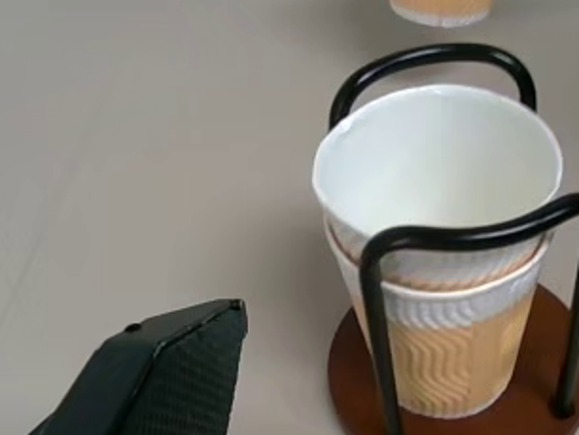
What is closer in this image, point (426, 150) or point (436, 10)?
point (426, 150)

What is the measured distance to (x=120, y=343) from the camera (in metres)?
0.081

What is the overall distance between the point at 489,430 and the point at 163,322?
0.215m

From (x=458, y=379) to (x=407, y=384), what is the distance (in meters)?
0.019

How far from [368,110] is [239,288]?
0.464 ft

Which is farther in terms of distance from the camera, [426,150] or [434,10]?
[434,10]

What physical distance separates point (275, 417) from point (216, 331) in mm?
227

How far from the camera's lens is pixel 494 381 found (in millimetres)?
258

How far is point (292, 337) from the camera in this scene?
33.4 centimetres

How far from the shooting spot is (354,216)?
252 millimetres

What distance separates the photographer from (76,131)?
1.576 feet

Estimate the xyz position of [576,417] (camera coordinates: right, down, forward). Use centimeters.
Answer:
(10.8, 7.6, 26.8)

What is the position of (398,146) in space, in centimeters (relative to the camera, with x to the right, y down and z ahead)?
(3.8, -2.4, 25.8)

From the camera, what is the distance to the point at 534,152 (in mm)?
231

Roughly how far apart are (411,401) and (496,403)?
0.036 metres

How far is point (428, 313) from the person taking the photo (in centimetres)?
22.0

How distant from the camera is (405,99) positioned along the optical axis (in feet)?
0.822

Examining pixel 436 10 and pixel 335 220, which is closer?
pixel 335 220

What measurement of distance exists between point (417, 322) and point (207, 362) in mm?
145

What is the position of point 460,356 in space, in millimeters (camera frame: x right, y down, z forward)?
(55, 45, 236)

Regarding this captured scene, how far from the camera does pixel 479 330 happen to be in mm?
228
